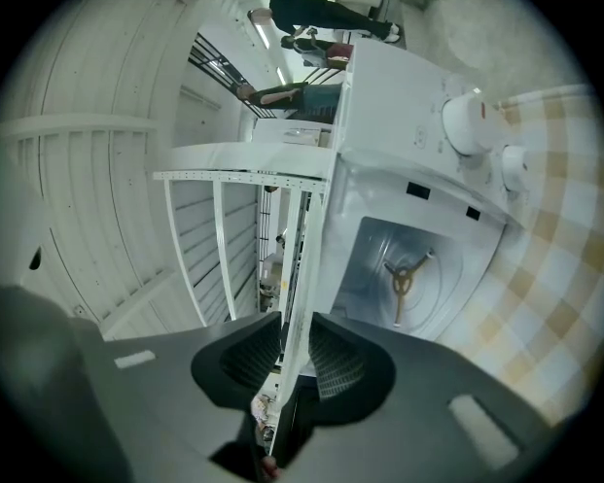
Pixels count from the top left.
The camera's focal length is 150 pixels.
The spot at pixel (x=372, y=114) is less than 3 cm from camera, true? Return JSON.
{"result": false}
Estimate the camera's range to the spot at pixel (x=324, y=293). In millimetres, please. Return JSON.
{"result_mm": 151}
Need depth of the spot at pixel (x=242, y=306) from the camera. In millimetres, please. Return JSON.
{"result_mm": 1287}
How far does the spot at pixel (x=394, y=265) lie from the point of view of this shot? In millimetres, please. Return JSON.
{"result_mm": 325}
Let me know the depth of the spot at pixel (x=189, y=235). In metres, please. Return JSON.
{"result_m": 0.999}
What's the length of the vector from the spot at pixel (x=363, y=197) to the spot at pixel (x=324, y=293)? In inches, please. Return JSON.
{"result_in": 4.1}
